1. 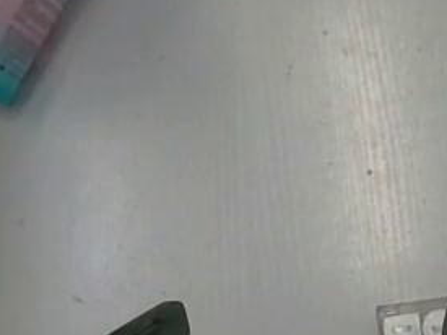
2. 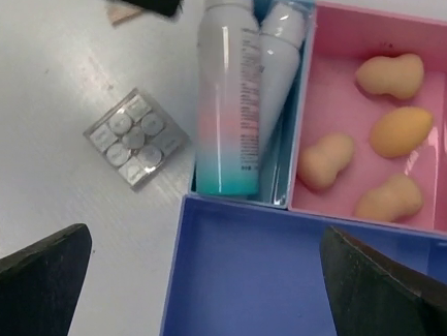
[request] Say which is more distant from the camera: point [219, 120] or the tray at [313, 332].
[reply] The tray at [313, 332], I'd say.
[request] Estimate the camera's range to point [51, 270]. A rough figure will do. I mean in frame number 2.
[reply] Maybe 12 cm.
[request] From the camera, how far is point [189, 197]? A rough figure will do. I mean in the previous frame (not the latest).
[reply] It's 37 cm away.
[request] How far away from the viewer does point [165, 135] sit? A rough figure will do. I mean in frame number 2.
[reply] The depth is 37 cm.
